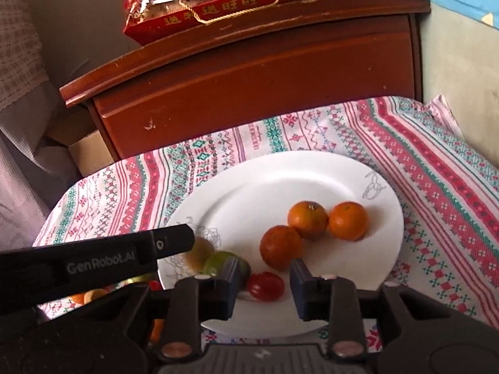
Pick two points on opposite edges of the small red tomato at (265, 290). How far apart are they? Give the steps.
Actual size ≈ 2.1 cm
Edges: (264, 302), (267, 271)
Apparent size = √((267 - 264)² + (302 - 271)²) = 31 px
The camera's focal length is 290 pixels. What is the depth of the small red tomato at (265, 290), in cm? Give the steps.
Depth = focal length × actual size / apparent size = 290 × 2.1 / 31 = 19.6 cm
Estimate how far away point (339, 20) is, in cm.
29.8
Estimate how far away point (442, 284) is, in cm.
16.6
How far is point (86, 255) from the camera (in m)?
0.091
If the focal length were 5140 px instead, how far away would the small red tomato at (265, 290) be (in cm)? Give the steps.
Depth = focal length × actual size / apparent size = 5140 × 2.1 / 31 = 348.2 cm
